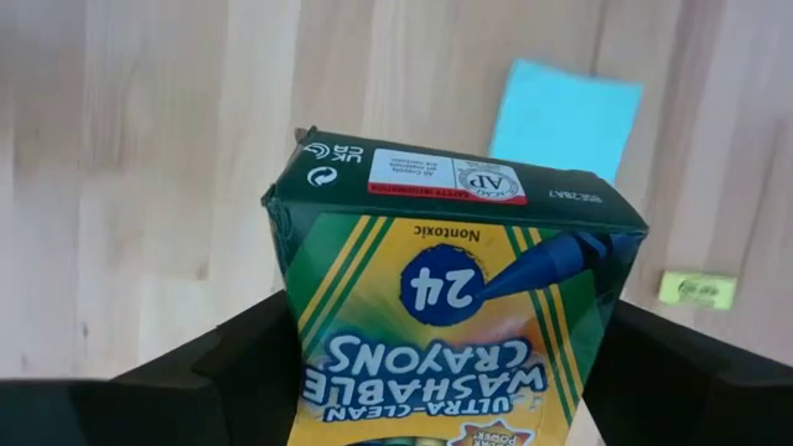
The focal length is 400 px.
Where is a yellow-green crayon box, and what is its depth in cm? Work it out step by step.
Position in the image: (455, 254)
Endpoints: (286, 287), (621, 287)
Size in the image = 621 - 286 = 335 px
Actual size ≈ 6.2 cm
Distance = focal length × actual size / size in the image = 400 × 6.2 / 335 = 7.4 cm
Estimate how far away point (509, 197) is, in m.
0.075
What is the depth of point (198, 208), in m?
0.269
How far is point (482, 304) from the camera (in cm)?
7.4
